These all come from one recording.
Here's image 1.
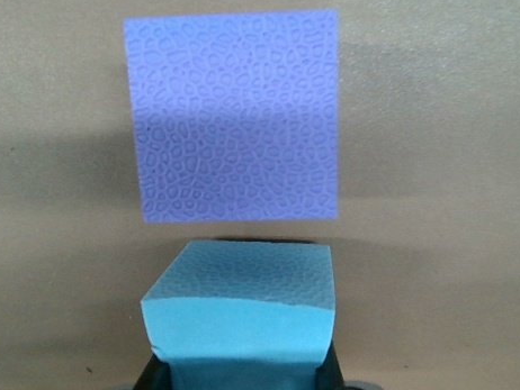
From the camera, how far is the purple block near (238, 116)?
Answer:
13.4cm
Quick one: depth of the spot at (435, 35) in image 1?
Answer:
17.2cm
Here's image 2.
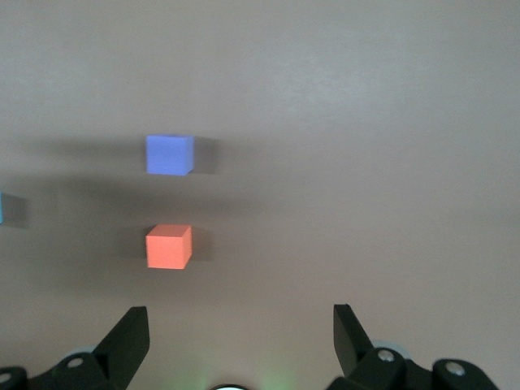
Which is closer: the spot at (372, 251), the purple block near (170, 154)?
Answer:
the purple block near (170, 154)
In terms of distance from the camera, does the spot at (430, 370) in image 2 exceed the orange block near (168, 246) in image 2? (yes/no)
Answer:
no
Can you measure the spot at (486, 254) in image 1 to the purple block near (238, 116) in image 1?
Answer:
13.0cm
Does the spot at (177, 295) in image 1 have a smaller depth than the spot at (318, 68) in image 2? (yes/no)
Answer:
yes
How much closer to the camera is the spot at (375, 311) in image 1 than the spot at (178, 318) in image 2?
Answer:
44.9cm
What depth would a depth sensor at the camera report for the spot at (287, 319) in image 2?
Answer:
63.7cm
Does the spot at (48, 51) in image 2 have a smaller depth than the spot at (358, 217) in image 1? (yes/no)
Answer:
no
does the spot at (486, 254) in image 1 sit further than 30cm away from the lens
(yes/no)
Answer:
no
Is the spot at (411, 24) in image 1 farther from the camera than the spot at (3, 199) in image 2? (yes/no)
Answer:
no
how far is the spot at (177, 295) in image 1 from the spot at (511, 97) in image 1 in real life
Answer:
15.1cm
